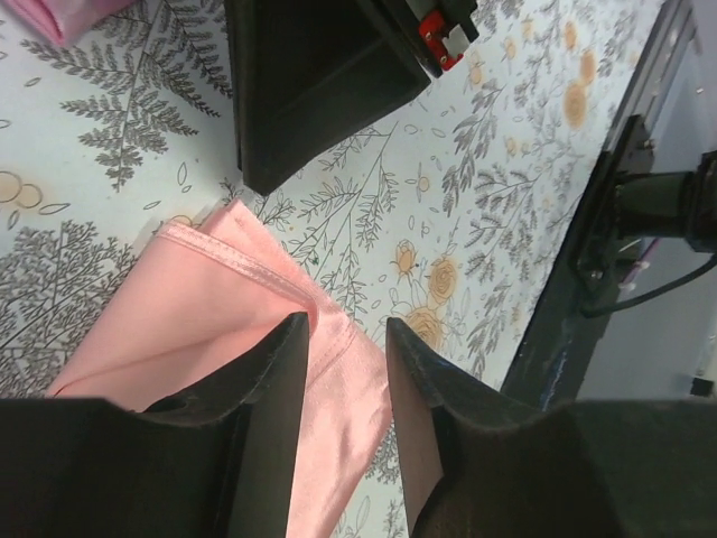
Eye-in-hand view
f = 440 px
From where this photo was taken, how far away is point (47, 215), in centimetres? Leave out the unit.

15.4

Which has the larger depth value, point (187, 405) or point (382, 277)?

point (382, 277)

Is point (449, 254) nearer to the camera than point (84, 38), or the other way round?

point (84, 38)

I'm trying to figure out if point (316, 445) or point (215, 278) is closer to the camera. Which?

point (215, 278)

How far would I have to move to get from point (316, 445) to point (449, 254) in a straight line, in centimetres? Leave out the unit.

14.7

